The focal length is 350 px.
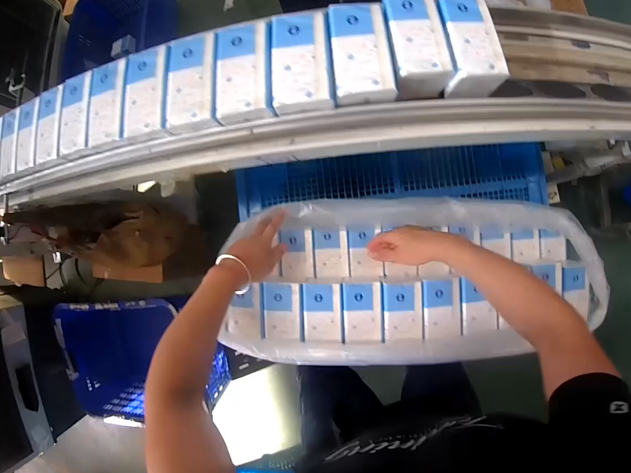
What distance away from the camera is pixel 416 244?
0.484m

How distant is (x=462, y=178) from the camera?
2.566 feet

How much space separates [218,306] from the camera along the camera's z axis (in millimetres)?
461

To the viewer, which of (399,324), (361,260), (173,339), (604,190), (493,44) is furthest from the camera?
(604,190)

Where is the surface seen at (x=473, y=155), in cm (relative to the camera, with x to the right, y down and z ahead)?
(38.8, -19.9, 76.9)

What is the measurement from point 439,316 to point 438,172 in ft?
1.292

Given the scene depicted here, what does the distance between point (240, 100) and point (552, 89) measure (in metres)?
0.449

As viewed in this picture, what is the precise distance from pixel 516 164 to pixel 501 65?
52.9 centimetres

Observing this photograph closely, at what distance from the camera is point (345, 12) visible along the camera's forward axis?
34.2 centimetres

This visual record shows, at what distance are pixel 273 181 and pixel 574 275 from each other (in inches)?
27.29

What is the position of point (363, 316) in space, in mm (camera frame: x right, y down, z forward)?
(76, 131, 551)

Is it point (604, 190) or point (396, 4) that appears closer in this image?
point (396, 4)

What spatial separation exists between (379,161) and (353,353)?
1.552ft

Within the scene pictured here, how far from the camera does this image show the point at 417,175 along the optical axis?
79.2 cm

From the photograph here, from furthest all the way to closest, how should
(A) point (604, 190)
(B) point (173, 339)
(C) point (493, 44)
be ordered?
(A) point (604, 190) > (B) point (173, 339) > (C) point (493, 44)

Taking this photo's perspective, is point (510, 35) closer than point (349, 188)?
Yes

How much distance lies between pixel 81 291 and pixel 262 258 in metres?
1.459

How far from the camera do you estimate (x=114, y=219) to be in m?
0.799

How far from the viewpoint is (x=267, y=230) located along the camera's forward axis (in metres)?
0.585

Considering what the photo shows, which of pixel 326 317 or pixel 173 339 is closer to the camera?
pixel 173 339

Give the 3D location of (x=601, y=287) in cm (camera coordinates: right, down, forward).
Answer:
(50.2, 10.4, 45.1)

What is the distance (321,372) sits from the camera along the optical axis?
2.553 feet

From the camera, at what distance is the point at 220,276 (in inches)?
18.96
